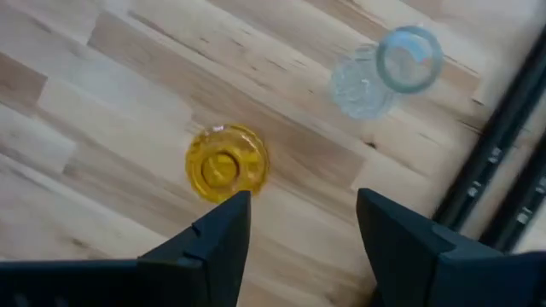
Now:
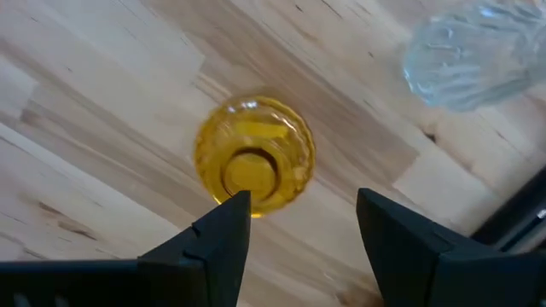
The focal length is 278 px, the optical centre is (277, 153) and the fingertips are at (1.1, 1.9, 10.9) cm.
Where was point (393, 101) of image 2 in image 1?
[334, 122]
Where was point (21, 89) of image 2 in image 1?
[65, 150]
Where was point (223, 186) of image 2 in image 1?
[203, 178]
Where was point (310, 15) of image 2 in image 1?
[263, 72]
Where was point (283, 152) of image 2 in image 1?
[242, 154]
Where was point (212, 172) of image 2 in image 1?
[195, 169]
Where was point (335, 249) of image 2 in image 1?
[317, 251]
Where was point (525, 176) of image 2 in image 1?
[455, 165]
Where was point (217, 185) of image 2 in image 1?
[200, 178]
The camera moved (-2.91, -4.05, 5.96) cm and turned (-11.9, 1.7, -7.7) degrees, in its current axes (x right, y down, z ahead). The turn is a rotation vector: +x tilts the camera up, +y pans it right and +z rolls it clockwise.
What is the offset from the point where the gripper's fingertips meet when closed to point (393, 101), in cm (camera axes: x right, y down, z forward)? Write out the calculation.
Same point in image 1: (334, 122)
Lens distortion: small
Without the rotation = (334, 122) rotated by (11.9, -1.7, 7.7) degrees = (335, 70)
Shift in x = 335 - 393 = -58 px
Pixels from centre = 335 - 277 = 58 px
Depth = (focal length * move right - pixels from centre * move ahead) / shift = (278 * (-2.91) - 58 * 5.96) / (-58) = (-808.98 - 345.68) / (-58) = -1154.66 / (-58) = 19.9 cm
Right of the camera = (x - centre x) * depth / focal length = (393 - 277) * 19.9 / 278 = 8.3 cm
Down from the camera = (y - centre y) * depth / focal length = (101 - 153) * 19.9 / 278 = -3.7 cm
Offset = (right, down, depth) - fingertips = (8.3, -3.7, 19.9) - (1.1, 1.9, 10.9) = (7.2, -5.6, 9.0) cm
Is that point where the fingertips would close? no
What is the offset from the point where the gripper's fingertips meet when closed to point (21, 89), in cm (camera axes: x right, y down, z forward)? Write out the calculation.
Same point in image 1: (65, 150)
Lens distortion: small
Without the rotation = (65, 150) rotated by (11.9, -1.7, 7.7) degrees = (50, 60)
Shift in x = 50 - 21 = 29 px
Pixels from centre = 50 - 277 = -227 px
Depth = (focal length * move right - pixels from centre * move ahead) / shift = (278 * (-2.91) - (-227) * 5.96) / 29 = (-808.98 - (-1352.92)) / 29 = 543.94 / 29 = 18.8 cm
Right of the camera: about -17.6 cm
Down from the camera: about -4.3 cm
Offset = (right, down, depth) - fingertips = (-17.6, -4.3, 18.8) - (1.1, 1.9, 10.9) = (-18.7, -6.2, 7.9) cm
Is that point where the fingertips would close? no
